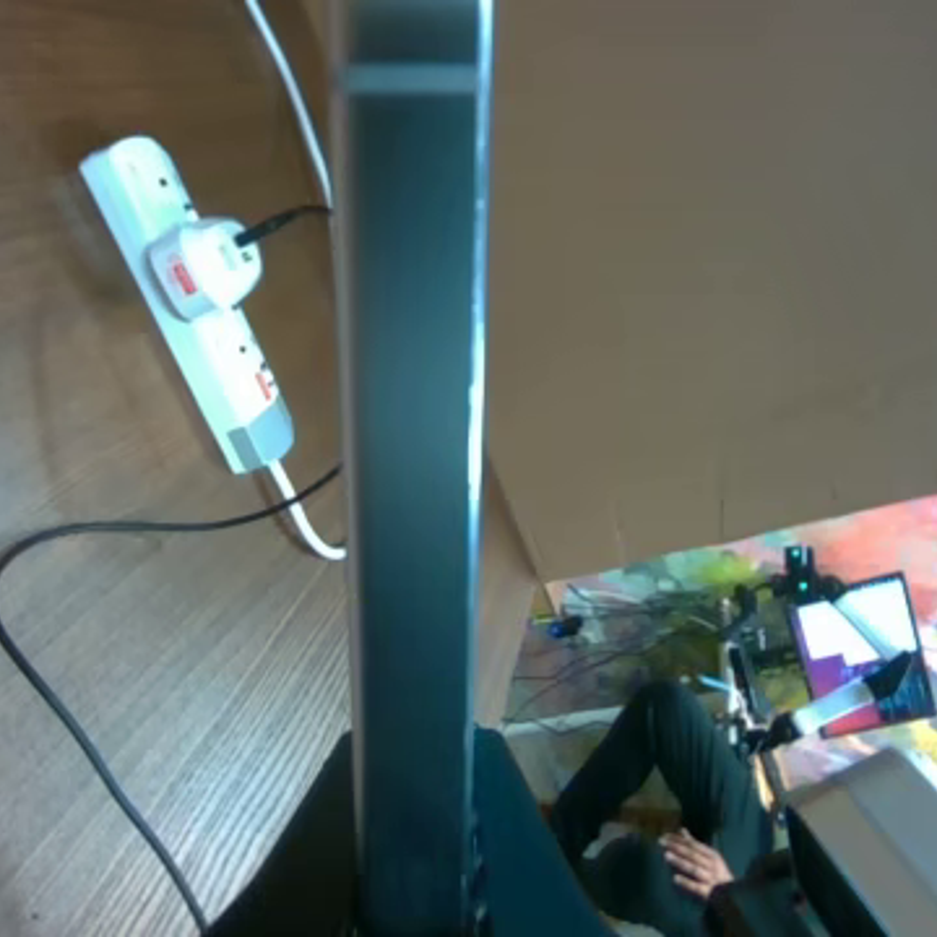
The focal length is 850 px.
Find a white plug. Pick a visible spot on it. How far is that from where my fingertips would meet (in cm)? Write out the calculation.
Where the fingertips would meet: pixel (425, 769), depth ≈ 9.5 cm
White plug: pixel (209, 271), depth ≈ 46.6 cm
Ahead = object depth - fingertip depth = 46.6 - 9.5 = 37.1 cm
Right of the fingertips ≈ -12.3 cm
Down from the fingertips ≈ -14.4 cm
Total distance = √(ahead² + right² + down²) = √(37.1² + (-12.3)² + (-14.4)²) = 41.7 cm
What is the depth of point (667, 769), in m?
1.78
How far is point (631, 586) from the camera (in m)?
2.54
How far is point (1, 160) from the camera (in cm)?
41.9
